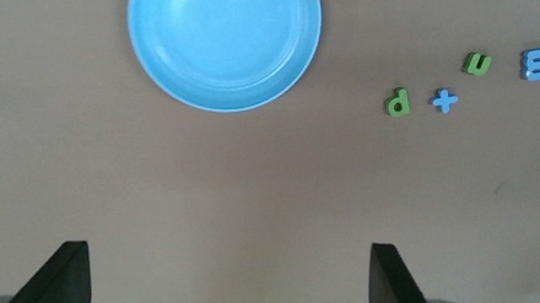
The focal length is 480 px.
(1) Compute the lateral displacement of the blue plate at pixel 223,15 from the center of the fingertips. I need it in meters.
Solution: left 0.028m
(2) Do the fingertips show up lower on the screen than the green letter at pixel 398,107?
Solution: yes
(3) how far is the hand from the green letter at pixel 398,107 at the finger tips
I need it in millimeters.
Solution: about 440mm
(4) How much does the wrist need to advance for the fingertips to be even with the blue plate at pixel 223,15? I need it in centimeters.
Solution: about 35.9cm
